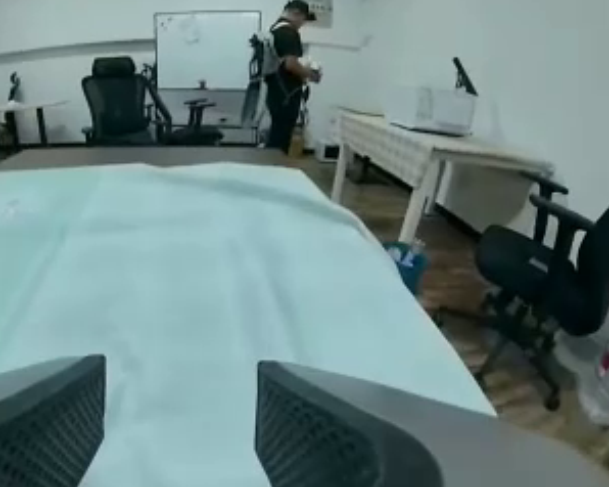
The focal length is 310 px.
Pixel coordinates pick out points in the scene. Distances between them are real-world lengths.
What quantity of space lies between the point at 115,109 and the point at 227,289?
233.2cm

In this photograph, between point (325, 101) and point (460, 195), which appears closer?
point (460, 195)

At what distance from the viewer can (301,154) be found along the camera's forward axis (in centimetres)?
411.7

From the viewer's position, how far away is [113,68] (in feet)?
5.94

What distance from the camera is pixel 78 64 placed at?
2825mm

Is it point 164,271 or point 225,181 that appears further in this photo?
point 225,181

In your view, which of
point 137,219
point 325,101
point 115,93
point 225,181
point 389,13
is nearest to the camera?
point 137,219

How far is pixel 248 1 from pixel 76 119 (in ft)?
9.10

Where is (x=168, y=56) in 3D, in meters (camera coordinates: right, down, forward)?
(-1.366, -2.109, 2.856)

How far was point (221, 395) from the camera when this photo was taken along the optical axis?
0.20m

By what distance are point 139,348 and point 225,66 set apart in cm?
357.2

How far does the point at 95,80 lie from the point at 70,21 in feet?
6.86

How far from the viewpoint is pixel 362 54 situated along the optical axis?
12.464ft

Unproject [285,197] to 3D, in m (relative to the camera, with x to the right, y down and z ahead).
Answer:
(-0.029, -0.073, 0.501)

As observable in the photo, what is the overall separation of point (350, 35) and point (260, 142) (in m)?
1.83

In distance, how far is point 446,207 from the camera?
9.261 feet

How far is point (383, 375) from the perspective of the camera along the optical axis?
248 mm

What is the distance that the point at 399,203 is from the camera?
10.080ft

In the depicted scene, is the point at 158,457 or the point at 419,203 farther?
the point at 419,203

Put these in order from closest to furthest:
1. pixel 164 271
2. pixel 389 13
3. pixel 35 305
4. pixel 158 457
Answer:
1. pixel 158 457
2. pixel 35 305
3. pixel 164 271
4. pixel 389 13

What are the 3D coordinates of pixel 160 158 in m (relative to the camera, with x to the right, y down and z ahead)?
(-0.350, -0.216, 0.700)

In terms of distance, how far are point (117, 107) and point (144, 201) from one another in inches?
82.59

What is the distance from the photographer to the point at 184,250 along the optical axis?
0.34m
